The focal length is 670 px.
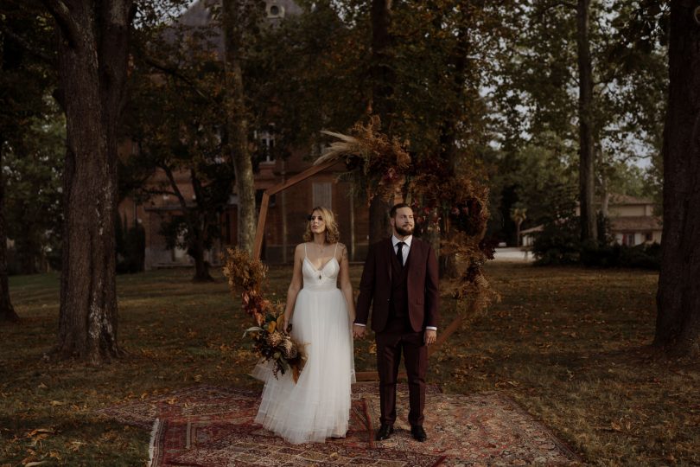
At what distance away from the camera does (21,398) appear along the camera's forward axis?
28.7ft

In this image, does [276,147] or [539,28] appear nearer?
[539,28]

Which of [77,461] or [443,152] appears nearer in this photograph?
[77,461]

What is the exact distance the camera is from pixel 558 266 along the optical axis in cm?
2992

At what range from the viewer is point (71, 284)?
1071 centimetres

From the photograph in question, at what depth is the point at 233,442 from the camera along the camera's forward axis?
22.3 feet

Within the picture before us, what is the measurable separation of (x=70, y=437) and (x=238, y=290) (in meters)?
2.48

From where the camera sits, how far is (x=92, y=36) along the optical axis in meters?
10.7

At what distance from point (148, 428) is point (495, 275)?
21.9 meters

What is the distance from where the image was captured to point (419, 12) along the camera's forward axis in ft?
64.7

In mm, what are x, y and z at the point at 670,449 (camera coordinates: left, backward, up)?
(-3015, -6262, -2030)

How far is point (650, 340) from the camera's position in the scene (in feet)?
37.9

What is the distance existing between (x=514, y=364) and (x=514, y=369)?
378 millimetres

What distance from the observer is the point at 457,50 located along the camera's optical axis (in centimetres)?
2225

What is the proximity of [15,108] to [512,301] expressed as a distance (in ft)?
45.0

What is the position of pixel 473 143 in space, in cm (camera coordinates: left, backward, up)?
(-471, -2542, 342)

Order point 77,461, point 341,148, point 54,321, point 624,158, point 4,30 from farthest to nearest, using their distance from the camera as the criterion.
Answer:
point 624,158
point 54,321
point 4,30
point 341,148
point 77,461

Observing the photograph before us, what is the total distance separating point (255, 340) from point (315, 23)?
18344mm

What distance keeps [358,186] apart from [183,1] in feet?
33.3

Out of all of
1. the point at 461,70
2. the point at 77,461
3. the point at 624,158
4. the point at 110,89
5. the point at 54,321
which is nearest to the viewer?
the point at 77,461

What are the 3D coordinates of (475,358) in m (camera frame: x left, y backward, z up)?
(-2.07, -10.97, -2.06)

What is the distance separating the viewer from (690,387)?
8.41m

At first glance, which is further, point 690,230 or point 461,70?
point 461,70
